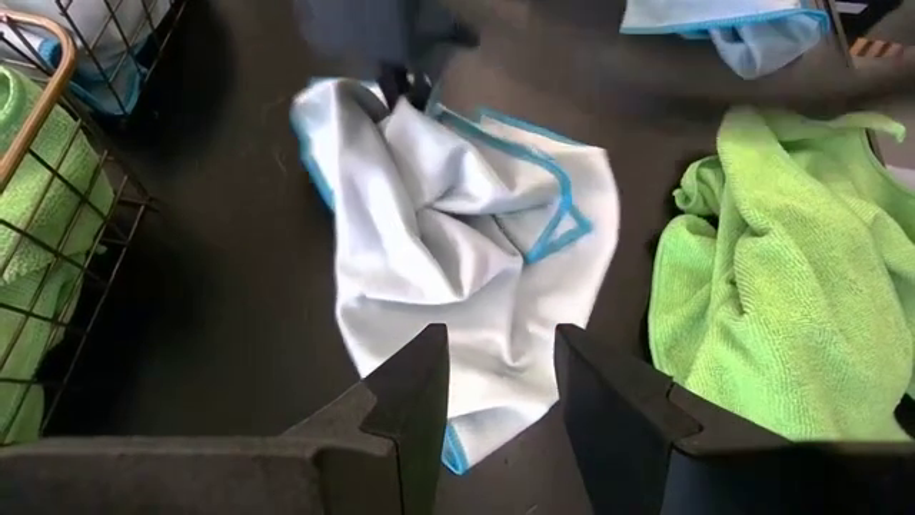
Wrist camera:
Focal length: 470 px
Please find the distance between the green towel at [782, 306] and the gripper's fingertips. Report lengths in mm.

194

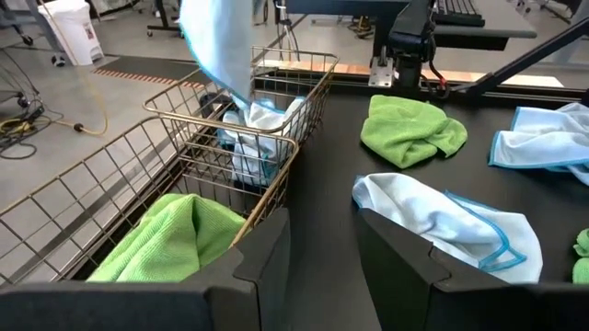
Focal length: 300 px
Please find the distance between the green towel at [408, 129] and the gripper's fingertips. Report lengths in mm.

443

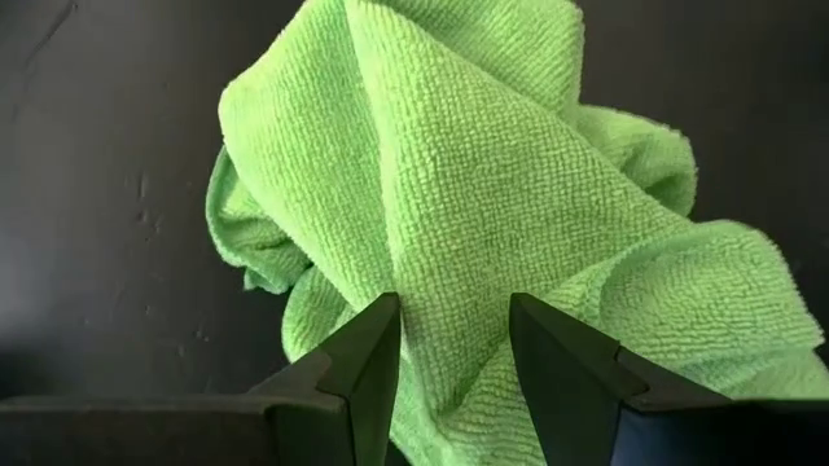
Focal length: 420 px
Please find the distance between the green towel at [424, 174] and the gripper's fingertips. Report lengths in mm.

36

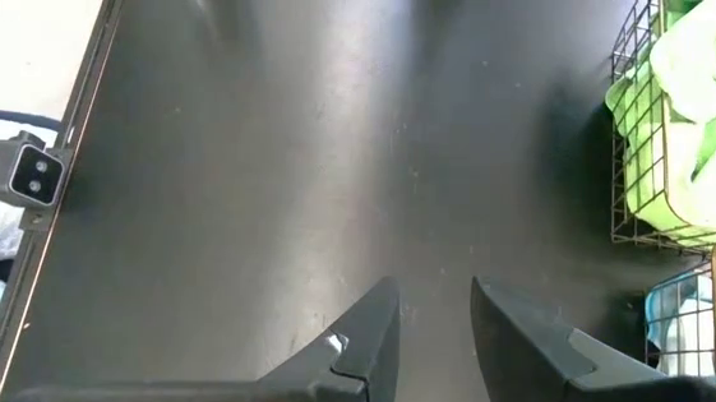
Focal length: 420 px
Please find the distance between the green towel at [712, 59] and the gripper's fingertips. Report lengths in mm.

371

